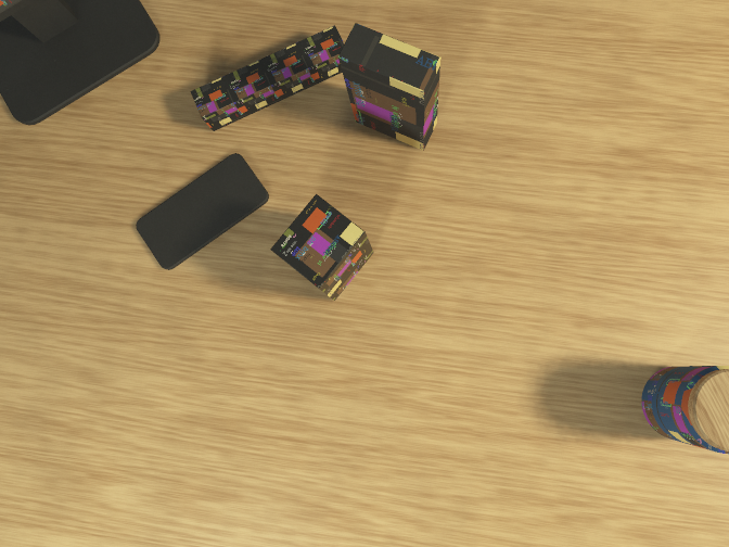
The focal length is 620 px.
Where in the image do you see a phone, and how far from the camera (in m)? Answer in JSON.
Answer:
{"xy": [202, 212], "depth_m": 0.789}

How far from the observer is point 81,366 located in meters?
0.781

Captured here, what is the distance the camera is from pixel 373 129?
0.793 m

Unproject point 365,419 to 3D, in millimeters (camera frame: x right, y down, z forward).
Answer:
(1, 173, 740)

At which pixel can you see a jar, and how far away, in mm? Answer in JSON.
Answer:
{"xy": [711, 407], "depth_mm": 576}

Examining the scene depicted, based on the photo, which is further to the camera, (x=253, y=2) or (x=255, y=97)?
(x=253, y=2)

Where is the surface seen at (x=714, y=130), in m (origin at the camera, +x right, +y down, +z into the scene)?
(0.430, -0.175, 0.753)

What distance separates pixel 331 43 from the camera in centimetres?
76.7

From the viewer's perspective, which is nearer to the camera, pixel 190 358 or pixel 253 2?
pixel 190 358

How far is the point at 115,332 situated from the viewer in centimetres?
78.4

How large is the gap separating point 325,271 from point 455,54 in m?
0.354

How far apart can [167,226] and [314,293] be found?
20.4 cm

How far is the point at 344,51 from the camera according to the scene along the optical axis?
629mm

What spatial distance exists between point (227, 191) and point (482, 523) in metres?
0.502

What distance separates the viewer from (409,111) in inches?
26.78

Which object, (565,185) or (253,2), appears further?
(253,2)

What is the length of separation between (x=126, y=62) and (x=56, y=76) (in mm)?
94

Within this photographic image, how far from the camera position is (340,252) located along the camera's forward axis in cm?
65.0

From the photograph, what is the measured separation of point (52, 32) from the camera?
835 millimetres

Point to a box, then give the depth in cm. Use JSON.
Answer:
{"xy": [324, 246], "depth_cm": 65.3}
